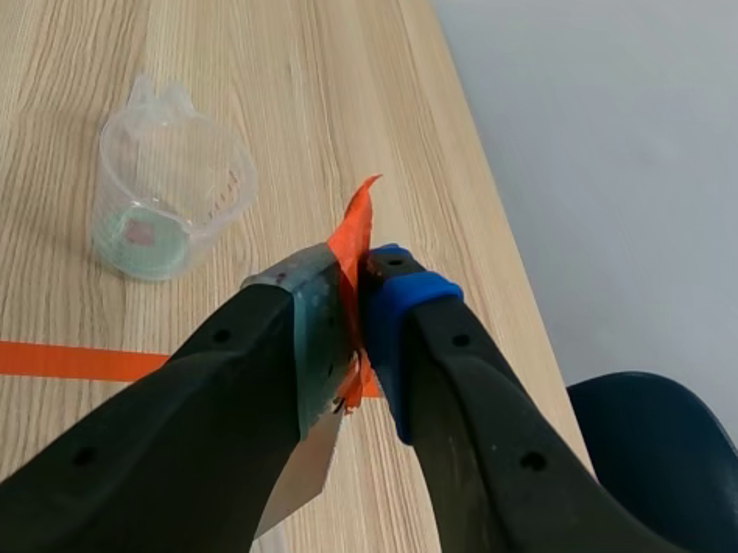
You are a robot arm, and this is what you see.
the spot at pixel (556, 239) depth: 108.3 cm
sensor-to-spot at pixel (727, 274) distance: 98.9 cm
depth reading for the spot at pixel (681, 485): 53.7 cm
spatial distance the spot at pixel (681, 485) to the spot at pixel (556, 239): 60.6 cm
the spot at pixel (125, 190) z-depth: 34.5 cm
z offset the spot at pixel (617, 259) from the spot at pixel (383, 491): 63.1 cm
lens-to-spot at pixel (379, 494) distance: 42.4 cm
